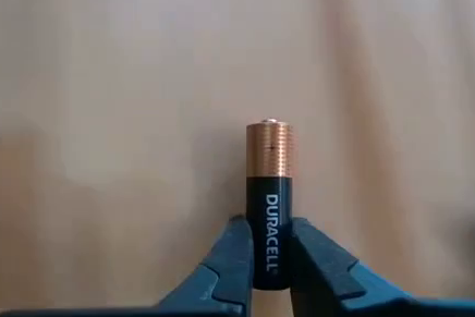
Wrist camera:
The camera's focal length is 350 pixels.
What is the maximum extent of the copper-and-black battery at <268, 134>? Give it in inches. Answer: 1.8 in
How much jaw opening does the copper-and-black battery at <268, 134> require? Give it in inches. Answer: 0.5 in
Say the depth of the copper-and-black battery at <268, 134>. Give it in inches. Answer: 3.7 in
